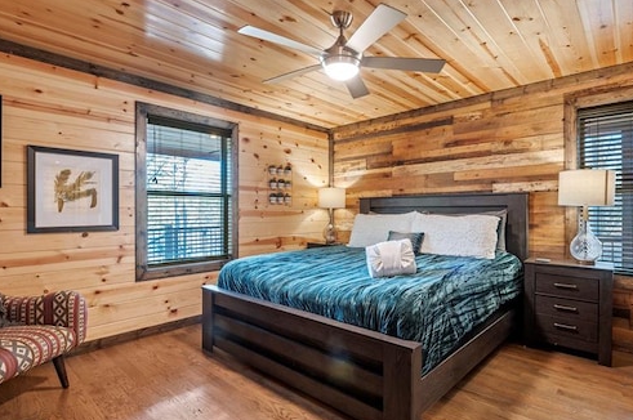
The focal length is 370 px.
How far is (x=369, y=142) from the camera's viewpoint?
16.5ft

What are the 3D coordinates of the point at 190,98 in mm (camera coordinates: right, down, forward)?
(-1287, -1141, 4004)

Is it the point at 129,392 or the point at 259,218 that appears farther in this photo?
the point at 259,218

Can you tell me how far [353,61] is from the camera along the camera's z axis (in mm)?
2301

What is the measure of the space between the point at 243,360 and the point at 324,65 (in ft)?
7.03

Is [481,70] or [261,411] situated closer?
[261,411]

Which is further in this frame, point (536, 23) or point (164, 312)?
point (164, 312)

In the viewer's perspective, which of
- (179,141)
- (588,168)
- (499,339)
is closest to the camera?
(499,339)

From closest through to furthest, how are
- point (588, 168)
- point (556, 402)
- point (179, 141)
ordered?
point (556, 402) < point (588, 168) < point (179, 141)

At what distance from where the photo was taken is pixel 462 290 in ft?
7.49

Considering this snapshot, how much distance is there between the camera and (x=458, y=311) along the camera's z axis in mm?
2189

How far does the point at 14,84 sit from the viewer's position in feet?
9.86

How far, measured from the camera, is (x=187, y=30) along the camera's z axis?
2.71 metres

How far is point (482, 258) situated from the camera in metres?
3.15

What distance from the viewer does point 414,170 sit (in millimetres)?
4498

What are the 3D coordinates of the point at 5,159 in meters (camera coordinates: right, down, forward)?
(-2.29, -0.37, 2.95)

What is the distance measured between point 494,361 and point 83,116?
3901 millimetres

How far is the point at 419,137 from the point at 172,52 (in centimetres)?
277

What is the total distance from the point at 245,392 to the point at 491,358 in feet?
6.21

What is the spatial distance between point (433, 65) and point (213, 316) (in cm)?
247

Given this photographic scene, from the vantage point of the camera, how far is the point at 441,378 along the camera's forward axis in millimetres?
1994

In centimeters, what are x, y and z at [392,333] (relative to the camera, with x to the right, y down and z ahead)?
(40, 64, 188)

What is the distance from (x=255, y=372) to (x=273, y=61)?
8.03 feet
